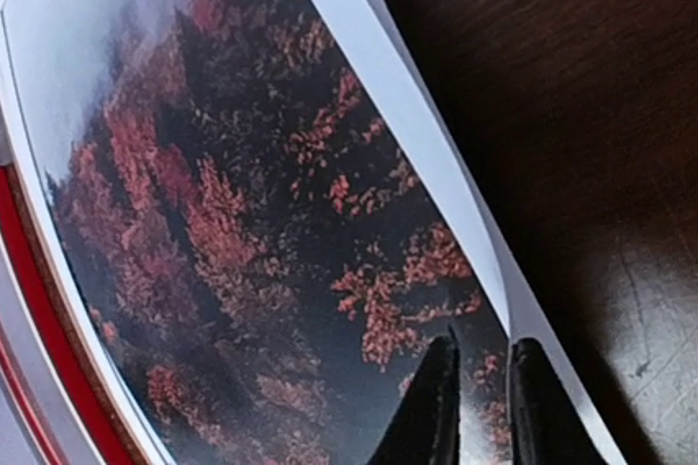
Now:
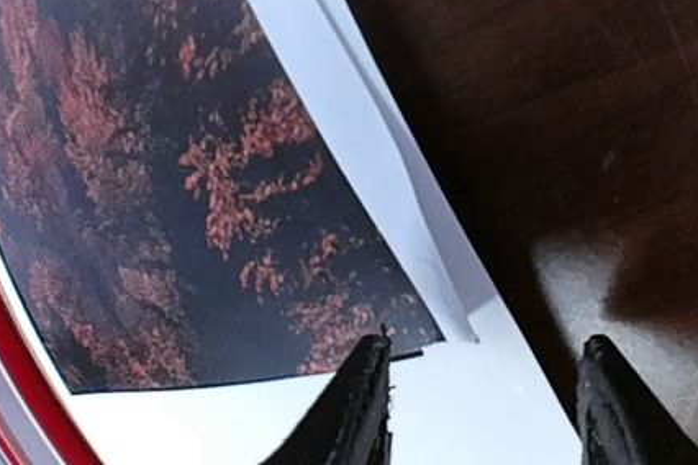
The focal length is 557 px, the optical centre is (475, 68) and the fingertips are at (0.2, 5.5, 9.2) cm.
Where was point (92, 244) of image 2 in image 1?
[226, 354]
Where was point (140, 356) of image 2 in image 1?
[277, 454]
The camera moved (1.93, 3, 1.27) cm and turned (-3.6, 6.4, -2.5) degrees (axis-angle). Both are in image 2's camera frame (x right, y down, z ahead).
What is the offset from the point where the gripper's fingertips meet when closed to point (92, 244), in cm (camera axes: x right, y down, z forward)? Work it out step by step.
Same point in image 1: (226, 354)
Lens distortion: too large to triangulate
Depth by eye ~ 16.3 cm
Right of the camera ~ -14.0 cm
Down from the camera ~ 6.4 cm
Offset = (right, down, depth) - fingertips = (-14.0, 6.4, 16.3) - (0.2, 5.5, 9.2) = (-14.2, 0.9, 7.1) cm
Between the fingers? no
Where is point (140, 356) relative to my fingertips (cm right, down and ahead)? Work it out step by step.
Same point in image 1: (277, 454)
Lens distortion: too large to triangulate
Depth by eye ~ 16.5 cm
Right of the camera ~ -12.7 cm
Down from the camera ~ 10.9 cm
Offset = (right, down, depth) - fingertips = (-12.7, 10.9, 16.5) - (0.2, 5.5, 9.2) = (-12.9, 5.4, 7.3) cm
Between the fingers? no
